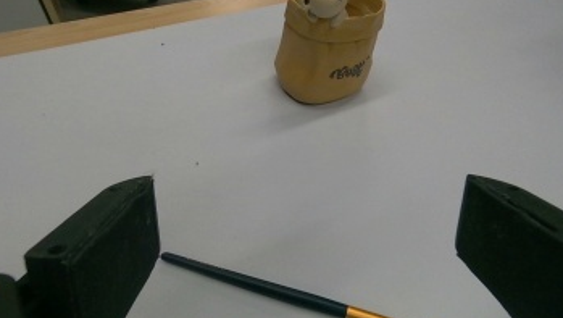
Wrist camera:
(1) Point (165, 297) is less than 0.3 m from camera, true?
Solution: Yep
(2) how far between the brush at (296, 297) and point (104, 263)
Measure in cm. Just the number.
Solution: 14.4
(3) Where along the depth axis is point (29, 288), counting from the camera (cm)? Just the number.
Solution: 5.9
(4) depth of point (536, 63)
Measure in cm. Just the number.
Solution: 38.6
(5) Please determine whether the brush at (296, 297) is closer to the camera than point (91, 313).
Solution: Nope
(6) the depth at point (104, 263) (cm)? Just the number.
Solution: 6.7
